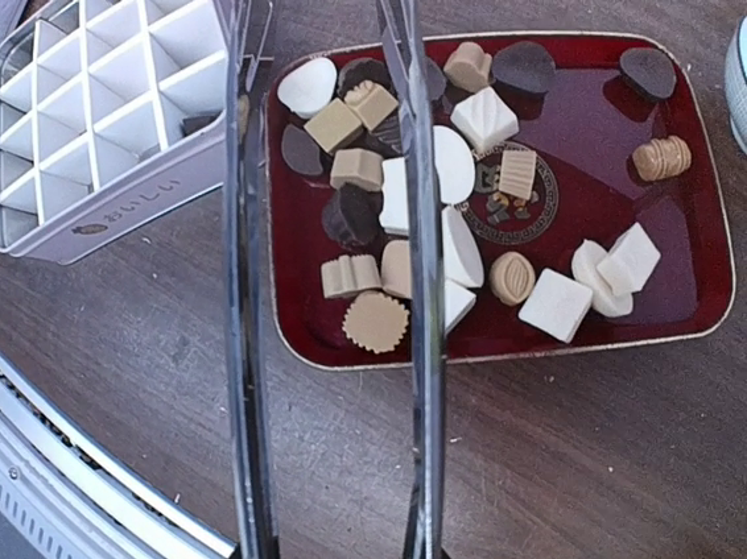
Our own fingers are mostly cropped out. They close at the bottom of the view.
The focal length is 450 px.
In this camera frame, the fingers aim at the white divided box at <97, 82> once they move up.
To be level with the chocolate at <648, 71>, the gripper must still advance 15.0 centimetres.
From the hand's current position, the chocolate at <648, 71> is to the right.
For alignment with the white divided box at <97, 82>, the direction of travel is left.
The TCP, moving up or down in the tool frame to center on the chocolate at <648, 71>, needs to go 13.6 centimetres up.
The axial distance from the jaws to the white divided box at <97, 82> is 19.6 centimetres.
